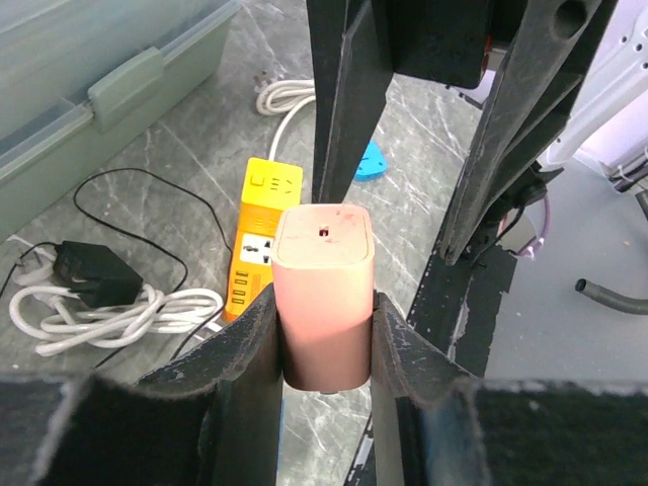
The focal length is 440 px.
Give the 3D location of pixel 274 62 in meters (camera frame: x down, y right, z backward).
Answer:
(-0.282, -0.075, -0.687)

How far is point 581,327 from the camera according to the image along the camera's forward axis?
2.005ft

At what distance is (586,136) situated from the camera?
1.586 ft

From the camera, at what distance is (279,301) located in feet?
0.380

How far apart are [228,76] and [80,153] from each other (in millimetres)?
266

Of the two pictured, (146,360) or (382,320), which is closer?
(382,320)

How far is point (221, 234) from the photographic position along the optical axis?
1.716ft

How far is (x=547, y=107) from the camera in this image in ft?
0.466

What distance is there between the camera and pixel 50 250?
1.513ft

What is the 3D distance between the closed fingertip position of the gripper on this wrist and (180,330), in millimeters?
314

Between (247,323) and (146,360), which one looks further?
(146,360)

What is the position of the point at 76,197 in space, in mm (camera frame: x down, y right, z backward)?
(-50, -272, -495)

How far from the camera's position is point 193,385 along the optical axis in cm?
7.2

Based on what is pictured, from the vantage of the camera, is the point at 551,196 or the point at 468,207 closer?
the point at 468,207

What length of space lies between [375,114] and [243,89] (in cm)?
51.2

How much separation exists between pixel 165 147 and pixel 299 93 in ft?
0.665

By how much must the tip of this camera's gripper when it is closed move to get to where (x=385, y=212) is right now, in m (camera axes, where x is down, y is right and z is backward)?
(-0.062, 0.083, -0.460)

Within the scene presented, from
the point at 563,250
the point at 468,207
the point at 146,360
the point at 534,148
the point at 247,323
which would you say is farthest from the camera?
the point at 563,250

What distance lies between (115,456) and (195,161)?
550 mm

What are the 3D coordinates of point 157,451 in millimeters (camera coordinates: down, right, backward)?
(24, -19, -52)

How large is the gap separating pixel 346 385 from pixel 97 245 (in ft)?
1.322

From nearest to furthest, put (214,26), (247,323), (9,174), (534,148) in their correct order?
(247,323) < (534,148) < (9,174) < (214,26)

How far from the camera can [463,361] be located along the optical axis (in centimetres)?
52.8

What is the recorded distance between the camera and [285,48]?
27.87 inches

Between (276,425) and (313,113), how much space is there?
0.595 m

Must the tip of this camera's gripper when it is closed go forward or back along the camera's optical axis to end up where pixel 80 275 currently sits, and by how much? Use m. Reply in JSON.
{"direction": "forward", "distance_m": 0.254}

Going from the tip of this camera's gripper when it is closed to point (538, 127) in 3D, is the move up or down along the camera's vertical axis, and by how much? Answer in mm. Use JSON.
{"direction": "up", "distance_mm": 61}
